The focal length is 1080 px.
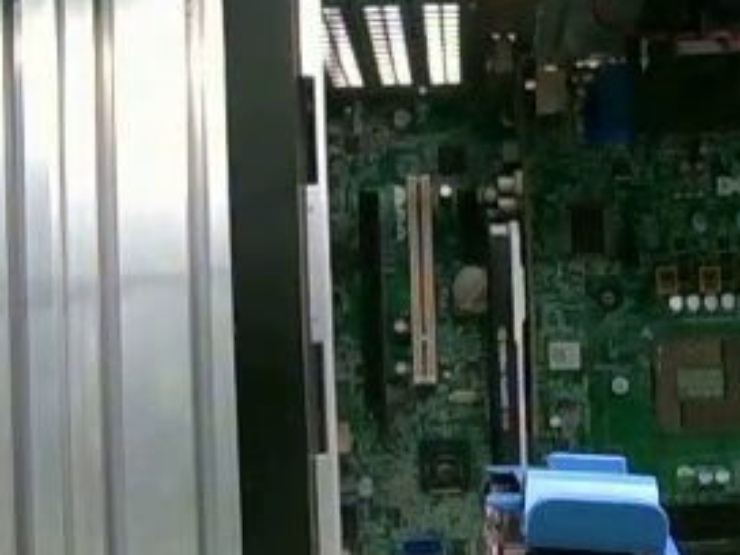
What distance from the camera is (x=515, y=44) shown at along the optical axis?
16.06 inches

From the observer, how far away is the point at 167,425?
477 millimetres

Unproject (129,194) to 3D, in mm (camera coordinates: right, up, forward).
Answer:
(-103, 35, 493)

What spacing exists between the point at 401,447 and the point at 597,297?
0.104m

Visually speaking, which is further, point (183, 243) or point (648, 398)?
point (183, 243)

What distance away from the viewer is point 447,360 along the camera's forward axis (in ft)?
1.483

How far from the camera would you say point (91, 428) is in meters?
0.481

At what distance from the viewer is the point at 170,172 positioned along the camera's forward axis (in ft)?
1.616

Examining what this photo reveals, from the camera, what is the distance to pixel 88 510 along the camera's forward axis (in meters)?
0.476

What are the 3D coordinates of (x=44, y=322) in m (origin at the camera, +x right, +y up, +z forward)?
(-0.140, -0.021, 0.489)

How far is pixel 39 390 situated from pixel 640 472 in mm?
262

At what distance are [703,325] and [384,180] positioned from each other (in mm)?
148

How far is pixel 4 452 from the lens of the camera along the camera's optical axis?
48.2 centimetres

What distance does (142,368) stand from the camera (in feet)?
1.580

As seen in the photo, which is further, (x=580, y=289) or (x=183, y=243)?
(x=183, y=243)

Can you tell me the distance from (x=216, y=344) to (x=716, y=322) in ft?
0.703

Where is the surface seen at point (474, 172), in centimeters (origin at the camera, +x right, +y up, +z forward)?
(4.5, 4.3, 46.1)

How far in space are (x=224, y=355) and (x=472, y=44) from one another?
168mm

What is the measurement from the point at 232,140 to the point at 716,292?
0.230 meters

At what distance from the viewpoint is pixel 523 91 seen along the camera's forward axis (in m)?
0.455
